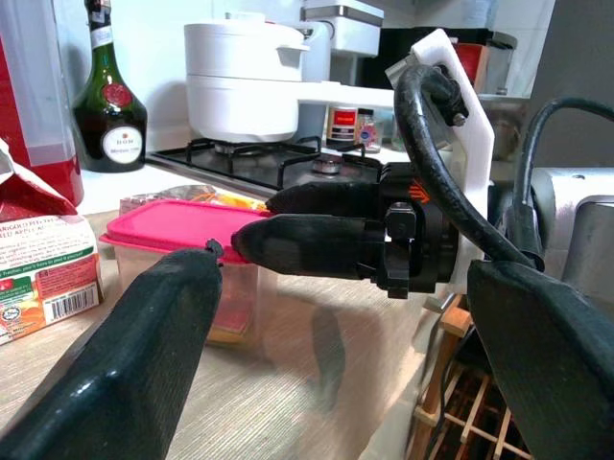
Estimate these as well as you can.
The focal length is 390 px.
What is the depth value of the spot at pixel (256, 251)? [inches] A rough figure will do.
About 7 inches from the camera.

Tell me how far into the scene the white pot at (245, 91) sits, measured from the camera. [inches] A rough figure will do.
It's about 23 inches away.

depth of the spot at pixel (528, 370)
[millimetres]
About 75 millimetres.

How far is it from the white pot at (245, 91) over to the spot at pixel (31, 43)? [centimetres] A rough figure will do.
Around 27 centimetres, point to point.

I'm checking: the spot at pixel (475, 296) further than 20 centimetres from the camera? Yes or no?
No.

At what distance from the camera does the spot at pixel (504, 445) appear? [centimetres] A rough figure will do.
61 centimetres, roughly.

